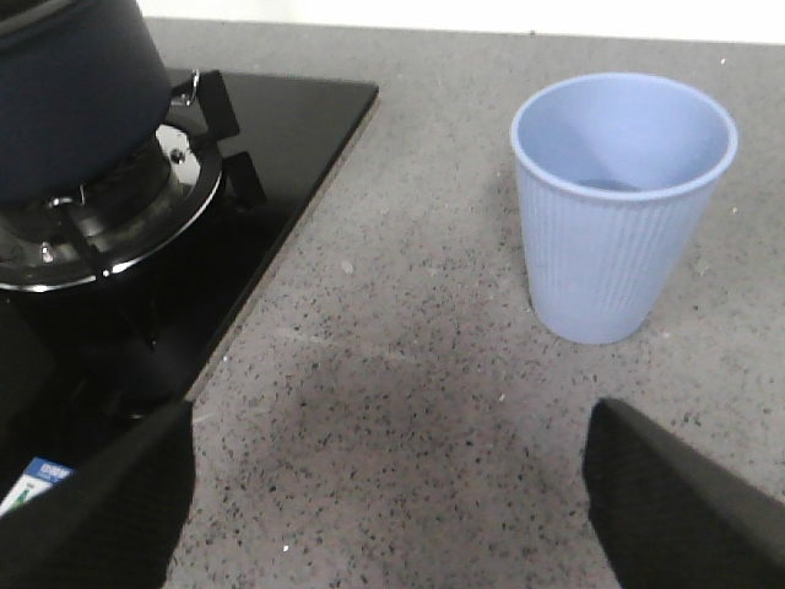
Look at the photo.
1. What distance is the ribbed light-blue cup from the camera at?
1. 11 inches
2. 23 inches
3. 47 inches
1
2. How big is the ribbed light-blue cup along its longest side?
1. 2 inches
2. 10 inches
3. 5 inches
3
3. I need the width of the ribbed light-blue cup.
1. 3 inches
2. 14 inches
3. 7 inches
4. 1 inch
1
